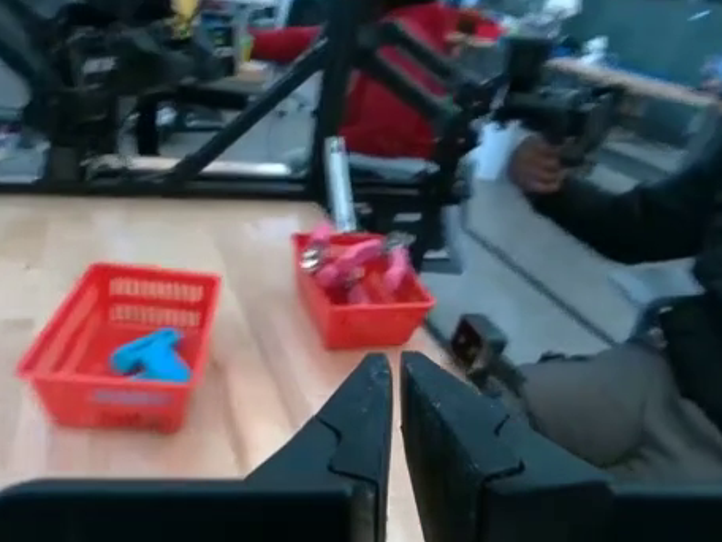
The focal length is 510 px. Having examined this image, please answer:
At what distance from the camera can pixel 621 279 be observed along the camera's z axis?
0.97 m

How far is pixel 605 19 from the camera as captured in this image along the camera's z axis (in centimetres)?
378.8

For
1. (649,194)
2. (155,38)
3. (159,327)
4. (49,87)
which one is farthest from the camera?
(649,194)

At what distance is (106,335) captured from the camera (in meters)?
0.44

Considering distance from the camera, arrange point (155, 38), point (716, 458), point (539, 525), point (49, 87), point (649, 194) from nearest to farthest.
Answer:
point (539, 525) → point (155, 38) → point (49, 87) → point (716, 458) → point (649, 194)

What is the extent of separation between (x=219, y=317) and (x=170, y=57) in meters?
0.26

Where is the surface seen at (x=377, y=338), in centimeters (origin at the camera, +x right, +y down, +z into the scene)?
(1.6, 6.6, 50.2)

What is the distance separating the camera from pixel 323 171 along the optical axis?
79.2cm

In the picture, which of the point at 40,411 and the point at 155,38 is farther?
the point at 155,38

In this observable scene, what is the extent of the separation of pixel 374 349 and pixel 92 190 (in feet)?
1.50

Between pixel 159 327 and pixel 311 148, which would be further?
pixel 311 148

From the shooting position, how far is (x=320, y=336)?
0.51 meters

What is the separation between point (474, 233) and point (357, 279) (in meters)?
2.44

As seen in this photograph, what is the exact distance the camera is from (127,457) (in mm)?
341

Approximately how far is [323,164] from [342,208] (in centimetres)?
8.9

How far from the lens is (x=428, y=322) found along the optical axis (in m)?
0.57

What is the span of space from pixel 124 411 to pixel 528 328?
6.274 feet

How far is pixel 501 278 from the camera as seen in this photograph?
8.016 ft

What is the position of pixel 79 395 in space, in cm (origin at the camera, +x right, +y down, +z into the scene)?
(-18.4, 8.1, 32.6)

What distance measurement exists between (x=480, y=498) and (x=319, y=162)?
0.76 meters

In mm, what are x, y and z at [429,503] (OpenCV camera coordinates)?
(11, 38, 83)

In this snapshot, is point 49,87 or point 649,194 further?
point 649,194

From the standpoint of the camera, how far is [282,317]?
0.53m
